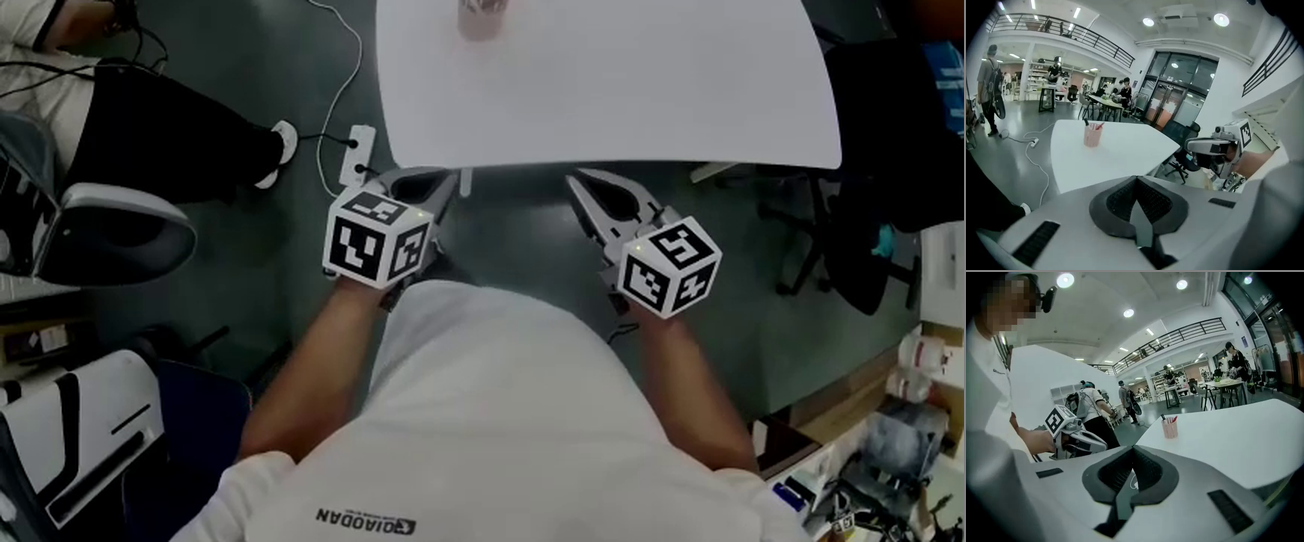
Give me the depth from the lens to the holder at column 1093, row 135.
0.37 meters
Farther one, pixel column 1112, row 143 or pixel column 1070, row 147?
Pixel column 1112, row 143
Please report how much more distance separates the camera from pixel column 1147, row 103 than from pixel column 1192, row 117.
1.11 meters
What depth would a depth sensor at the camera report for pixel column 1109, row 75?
4.91 meters
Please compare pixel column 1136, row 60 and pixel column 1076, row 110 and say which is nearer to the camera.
Pixel column 1076, row 110
